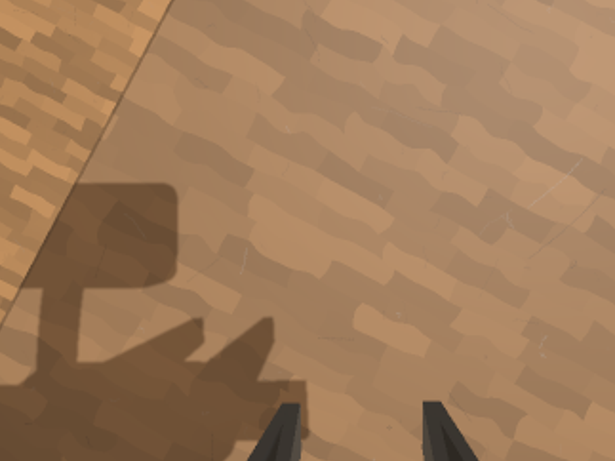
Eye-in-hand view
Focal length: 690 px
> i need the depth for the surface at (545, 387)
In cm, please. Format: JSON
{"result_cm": 30.6}
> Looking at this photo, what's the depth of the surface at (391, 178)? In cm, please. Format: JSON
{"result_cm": 29.6}
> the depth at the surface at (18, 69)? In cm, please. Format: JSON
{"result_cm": 91.8}
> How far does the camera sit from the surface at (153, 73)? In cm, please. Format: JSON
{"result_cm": 29.5}
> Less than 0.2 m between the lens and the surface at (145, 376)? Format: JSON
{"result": false}
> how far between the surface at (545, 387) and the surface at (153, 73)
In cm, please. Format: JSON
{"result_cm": 21.9}
